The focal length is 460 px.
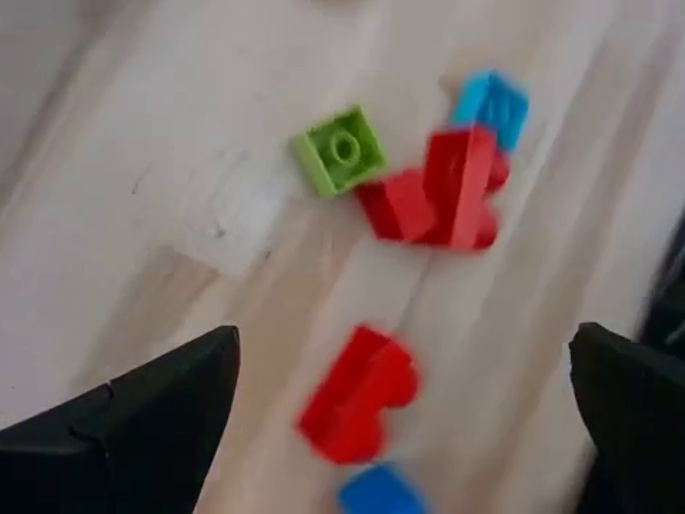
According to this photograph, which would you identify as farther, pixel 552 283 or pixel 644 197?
pixel 644 197

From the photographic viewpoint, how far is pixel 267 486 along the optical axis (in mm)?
232

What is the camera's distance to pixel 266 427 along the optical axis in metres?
0.230

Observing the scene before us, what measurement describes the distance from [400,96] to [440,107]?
2.6 cm

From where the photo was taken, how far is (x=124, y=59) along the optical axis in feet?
0.640

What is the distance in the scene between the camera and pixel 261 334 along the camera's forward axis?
0.740 ft

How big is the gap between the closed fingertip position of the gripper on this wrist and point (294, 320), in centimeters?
12.9

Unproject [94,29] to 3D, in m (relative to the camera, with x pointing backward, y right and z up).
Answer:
(-0.190, -0.100, 0.092)

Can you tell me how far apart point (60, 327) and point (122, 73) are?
0.108 m

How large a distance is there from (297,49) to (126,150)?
91mm

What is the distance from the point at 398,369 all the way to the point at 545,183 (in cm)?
15.7

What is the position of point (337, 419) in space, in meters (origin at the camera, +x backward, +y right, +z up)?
(-0.212, -0.002, -0.074)

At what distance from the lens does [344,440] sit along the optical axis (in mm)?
212

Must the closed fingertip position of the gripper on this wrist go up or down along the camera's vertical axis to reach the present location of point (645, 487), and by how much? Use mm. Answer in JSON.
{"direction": "down", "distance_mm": 20}

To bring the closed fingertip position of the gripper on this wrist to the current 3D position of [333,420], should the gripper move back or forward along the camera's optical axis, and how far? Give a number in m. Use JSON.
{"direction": "forward", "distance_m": 0.106}

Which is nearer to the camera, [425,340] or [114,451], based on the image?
[114,451]

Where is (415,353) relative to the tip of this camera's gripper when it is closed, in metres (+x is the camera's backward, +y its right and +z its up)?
(-0.151, 0.027, -0.034)

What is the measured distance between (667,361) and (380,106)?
0.192m

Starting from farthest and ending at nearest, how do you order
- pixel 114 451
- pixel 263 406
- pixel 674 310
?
pixel 674 310
pixel 263 406
pixel 114 451

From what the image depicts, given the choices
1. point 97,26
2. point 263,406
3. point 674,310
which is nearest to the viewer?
point 97,26

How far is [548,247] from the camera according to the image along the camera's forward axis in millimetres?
291

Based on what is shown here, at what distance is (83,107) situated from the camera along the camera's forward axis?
7.51 inches

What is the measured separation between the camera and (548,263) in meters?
0.292

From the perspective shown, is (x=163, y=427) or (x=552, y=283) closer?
(x=163, y=427)

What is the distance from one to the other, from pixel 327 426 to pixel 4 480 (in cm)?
17.9

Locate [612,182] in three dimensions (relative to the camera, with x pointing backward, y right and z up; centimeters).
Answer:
(-30.9, 18.6, 5.1)

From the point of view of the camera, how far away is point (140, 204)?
0.201m
